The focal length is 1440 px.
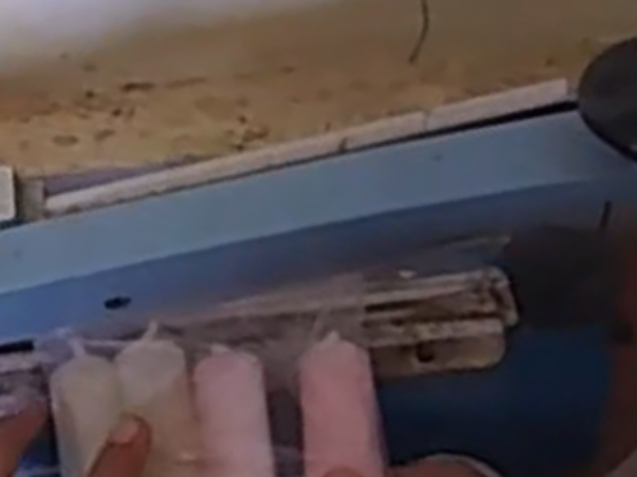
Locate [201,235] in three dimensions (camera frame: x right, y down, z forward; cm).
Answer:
(-3.9, -0.1, 48.7)

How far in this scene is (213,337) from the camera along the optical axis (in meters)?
0.533

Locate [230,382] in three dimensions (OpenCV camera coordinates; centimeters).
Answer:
(-3.2, 5.2, 52.0)

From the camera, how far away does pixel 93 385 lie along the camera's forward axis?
51.3 cm

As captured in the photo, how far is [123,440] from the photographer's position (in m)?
0.496

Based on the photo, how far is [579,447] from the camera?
0.582 metres

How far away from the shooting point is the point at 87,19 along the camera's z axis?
2.088 ft

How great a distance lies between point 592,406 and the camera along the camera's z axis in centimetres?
56.9

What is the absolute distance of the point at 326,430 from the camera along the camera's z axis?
0.523 m

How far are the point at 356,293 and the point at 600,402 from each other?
10.8cm

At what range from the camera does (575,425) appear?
0.575 meters

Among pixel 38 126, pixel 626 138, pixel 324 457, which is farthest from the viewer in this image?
pixel 38 126

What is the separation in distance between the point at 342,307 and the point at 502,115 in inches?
3.75

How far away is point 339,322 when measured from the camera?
21.16 inches

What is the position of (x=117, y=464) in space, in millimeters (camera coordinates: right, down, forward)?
(-68, 77, 487)

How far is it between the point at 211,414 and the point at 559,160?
0.150 m

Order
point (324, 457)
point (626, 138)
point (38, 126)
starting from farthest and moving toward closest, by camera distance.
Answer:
point (38, 126) → point (324, 457) → point (626, 138)

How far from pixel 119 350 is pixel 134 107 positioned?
16.7 centimetres

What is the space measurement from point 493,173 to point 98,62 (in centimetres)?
23.9

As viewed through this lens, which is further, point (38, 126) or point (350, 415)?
point (38, 126)

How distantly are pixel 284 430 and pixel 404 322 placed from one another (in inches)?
2.49

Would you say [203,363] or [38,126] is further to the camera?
[38,126]
